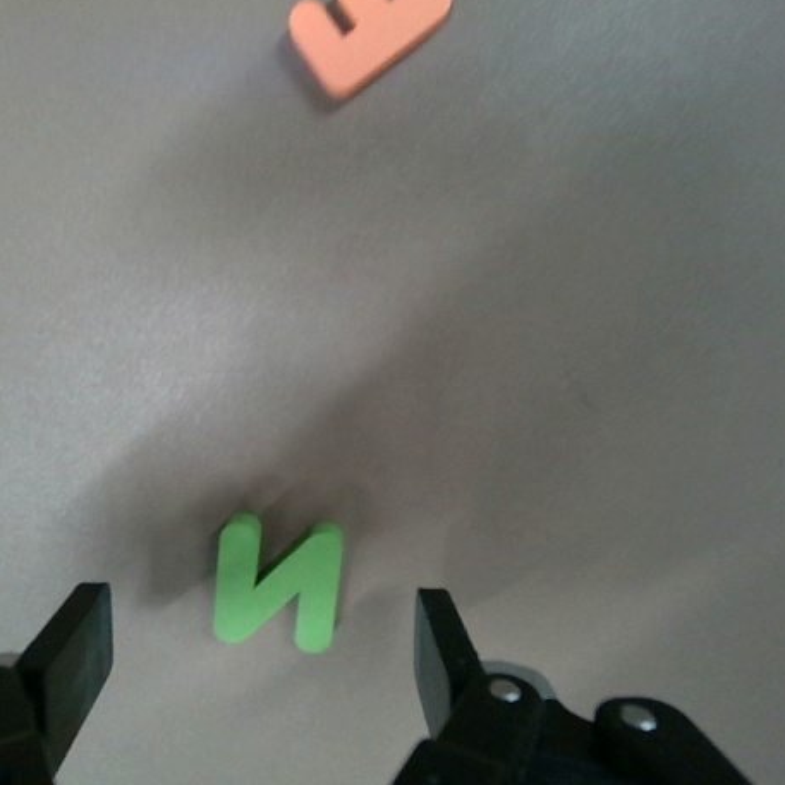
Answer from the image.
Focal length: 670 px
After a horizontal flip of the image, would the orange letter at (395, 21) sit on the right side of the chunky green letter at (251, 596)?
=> No.
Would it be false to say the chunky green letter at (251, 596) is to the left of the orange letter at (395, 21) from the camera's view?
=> No.
